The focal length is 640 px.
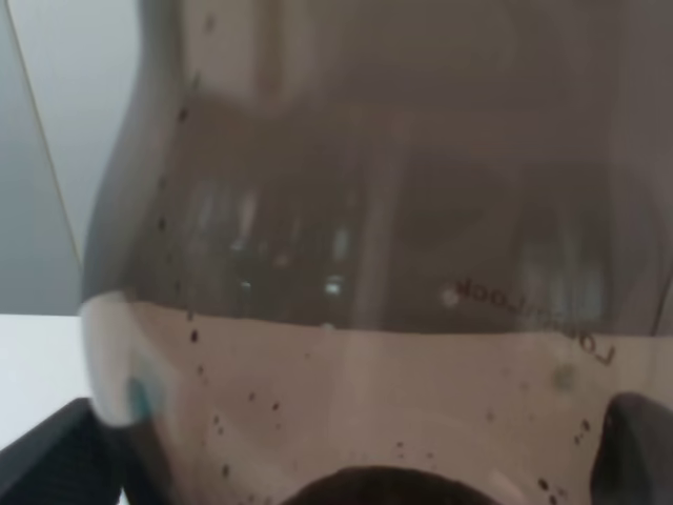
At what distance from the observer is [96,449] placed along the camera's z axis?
119 mm

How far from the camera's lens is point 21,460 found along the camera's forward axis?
9.5cm

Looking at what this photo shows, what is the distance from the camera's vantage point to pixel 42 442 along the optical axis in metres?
0.100

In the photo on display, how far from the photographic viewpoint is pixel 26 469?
0.095m
